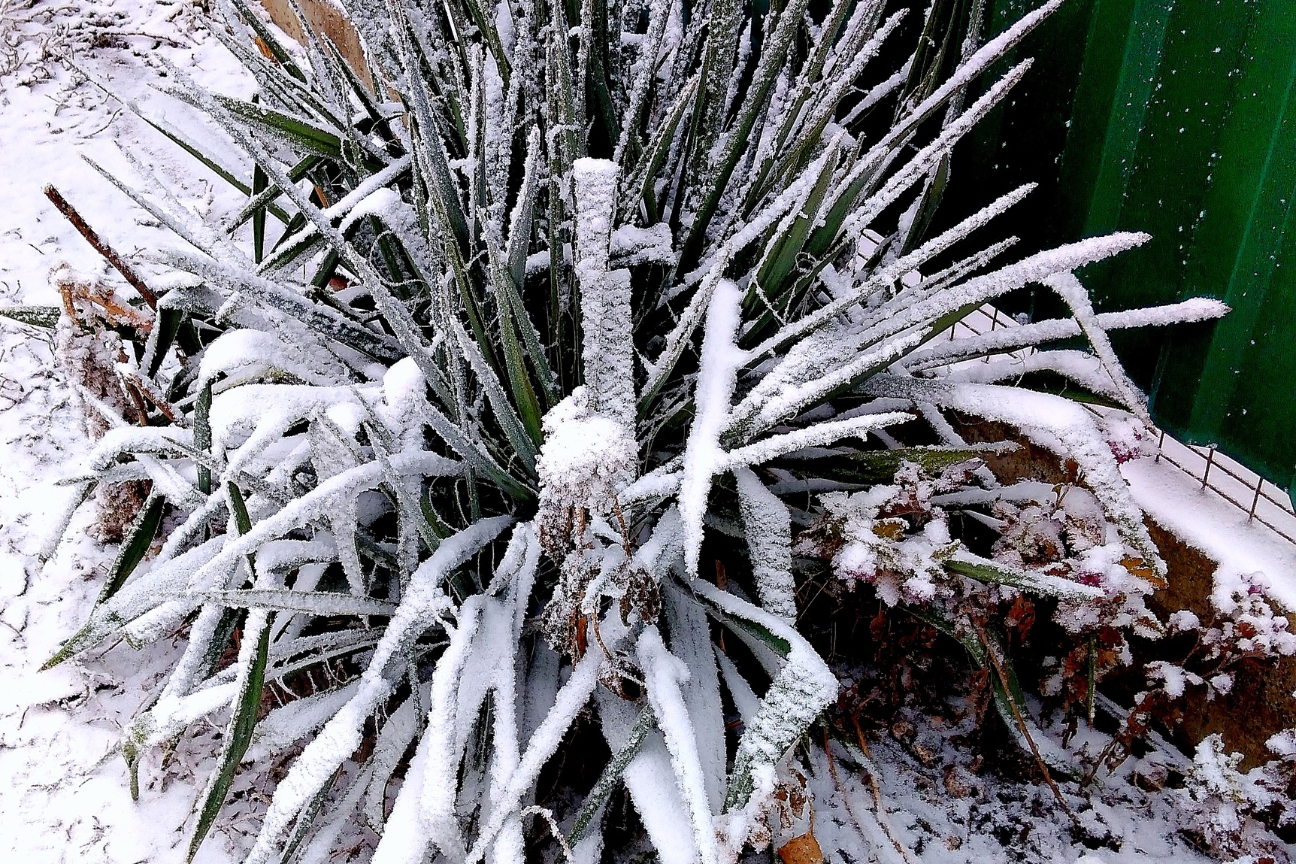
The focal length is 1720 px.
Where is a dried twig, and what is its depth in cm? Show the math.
Position in the image: (101, 245)
Edges: (45, 186), (155, 305)
Apparent span = sqrt((155 - 45)^2 + (305 - 186)^2) = 162 px
Actual span: about 18.2 cm
Depth = focal length * actual span / apparent span = 1720 * 18.2 / 162 = 193.2 cm
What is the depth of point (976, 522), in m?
1.801
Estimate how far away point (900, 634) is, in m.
1.747
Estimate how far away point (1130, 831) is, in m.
1.695
